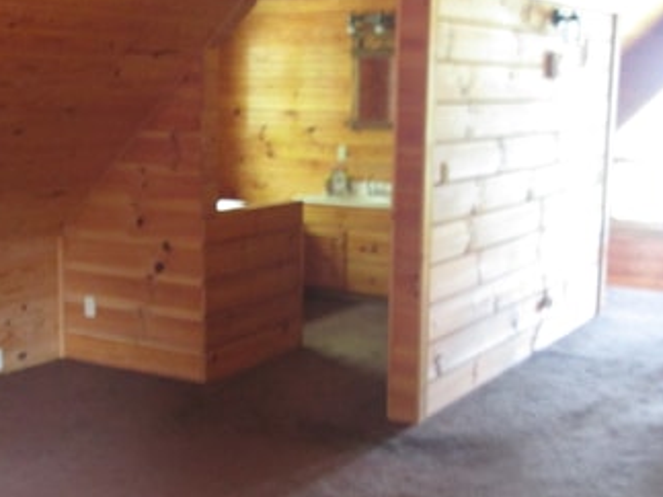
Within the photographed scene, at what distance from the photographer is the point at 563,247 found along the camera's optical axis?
20.3 feet

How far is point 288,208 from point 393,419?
4.95 ft

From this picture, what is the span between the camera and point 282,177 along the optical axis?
7.60 metres

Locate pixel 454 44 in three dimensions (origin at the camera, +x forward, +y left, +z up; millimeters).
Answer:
(4515, -500, 837)

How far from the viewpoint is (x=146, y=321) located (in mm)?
5161

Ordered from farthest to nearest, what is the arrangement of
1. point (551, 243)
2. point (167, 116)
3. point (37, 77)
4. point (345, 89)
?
point (345, 89) > point (551, 243) > point (167, 116) > point (37, 77)

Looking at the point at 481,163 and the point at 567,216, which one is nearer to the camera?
the point at 481,163

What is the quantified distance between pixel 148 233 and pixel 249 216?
1.69 ft

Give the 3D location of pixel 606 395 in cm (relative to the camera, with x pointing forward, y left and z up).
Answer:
(507, -125, -67)

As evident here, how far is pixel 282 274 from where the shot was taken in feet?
18.4

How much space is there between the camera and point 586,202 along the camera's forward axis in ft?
21.5

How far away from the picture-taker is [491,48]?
16.2ft

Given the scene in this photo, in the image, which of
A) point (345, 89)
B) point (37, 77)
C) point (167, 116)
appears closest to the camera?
point (37, 77)

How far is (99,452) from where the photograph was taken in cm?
402

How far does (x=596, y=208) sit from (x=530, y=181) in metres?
1.29

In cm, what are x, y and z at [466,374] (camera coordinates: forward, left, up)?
(495, -61, -57)

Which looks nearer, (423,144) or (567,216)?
(423,144)

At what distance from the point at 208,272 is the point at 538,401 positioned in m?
1.60

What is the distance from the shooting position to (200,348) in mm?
5034

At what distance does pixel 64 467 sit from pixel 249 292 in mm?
1685

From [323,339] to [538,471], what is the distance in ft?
6.91

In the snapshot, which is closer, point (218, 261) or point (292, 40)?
point (218, 261)

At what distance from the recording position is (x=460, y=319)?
483cm
